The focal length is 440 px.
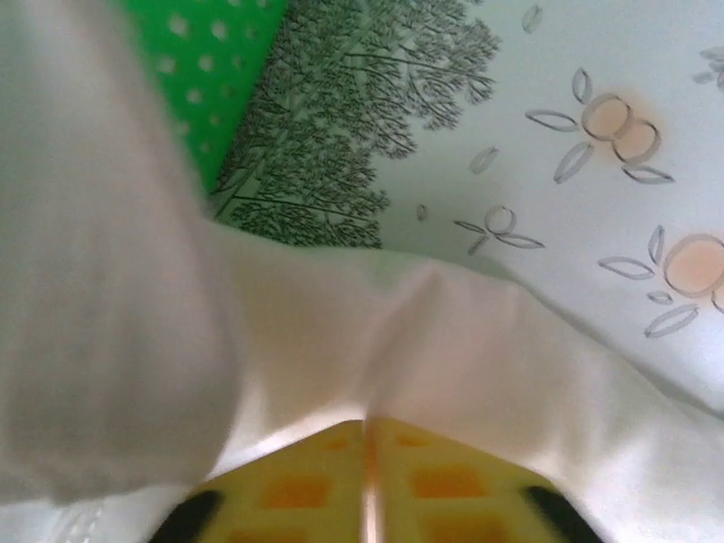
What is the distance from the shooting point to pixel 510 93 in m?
0.103

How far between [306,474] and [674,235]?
0.089 metres

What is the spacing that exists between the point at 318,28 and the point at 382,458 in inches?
4.29

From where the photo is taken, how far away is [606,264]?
0.099m

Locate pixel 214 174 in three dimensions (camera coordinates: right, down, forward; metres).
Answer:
(-0.045, -0.029, 0.132)

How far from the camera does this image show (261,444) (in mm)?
125

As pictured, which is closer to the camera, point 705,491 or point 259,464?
point 259,464

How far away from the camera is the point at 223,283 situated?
4.94 inches

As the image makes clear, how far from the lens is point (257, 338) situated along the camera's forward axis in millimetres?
123

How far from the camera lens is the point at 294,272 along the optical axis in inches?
4.67

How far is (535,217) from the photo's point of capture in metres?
0.103

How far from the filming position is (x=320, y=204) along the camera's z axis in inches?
4.85

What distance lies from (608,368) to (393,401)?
0.050 meters

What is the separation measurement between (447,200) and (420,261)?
0.017 metres

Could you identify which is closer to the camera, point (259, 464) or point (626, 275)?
point (259, 464)

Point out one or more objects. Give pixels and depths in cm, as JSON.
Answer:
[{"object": "white t-shirt", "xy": [453, 341], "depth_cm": 10.7}]

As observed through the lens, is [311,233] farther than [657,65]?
Yes

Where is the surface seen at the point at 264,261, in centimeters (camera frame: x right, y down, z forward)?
(-2.8, -0.3, 12.2)
